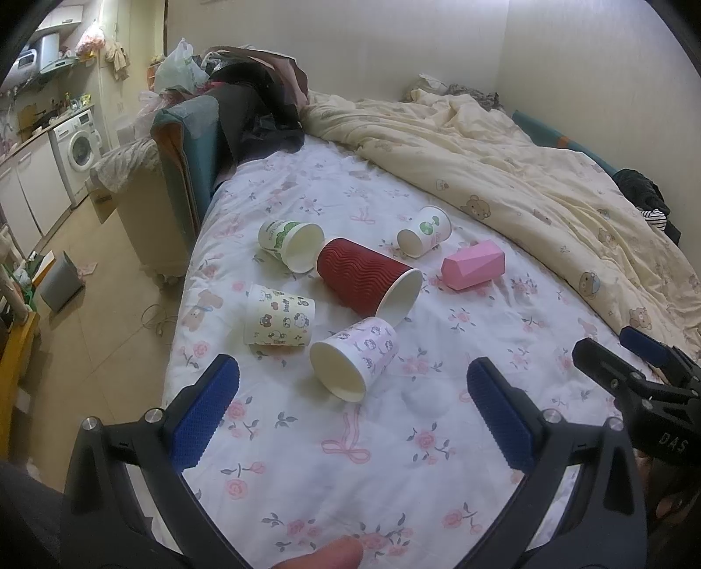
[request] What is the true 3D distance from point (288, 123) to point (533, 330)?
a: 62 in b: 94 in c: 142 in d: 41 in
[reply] d: 41 in
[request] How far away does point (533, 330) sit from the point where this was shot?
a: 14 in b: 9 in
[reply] a: 14 in
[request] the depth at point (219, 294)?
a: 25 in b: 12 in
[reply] b: 12 in
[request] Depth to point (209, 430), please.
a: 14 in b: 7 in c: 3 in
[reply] c: 3 in
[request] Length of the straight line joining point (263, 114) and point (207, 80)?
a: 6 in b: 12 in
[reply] b: 12 in
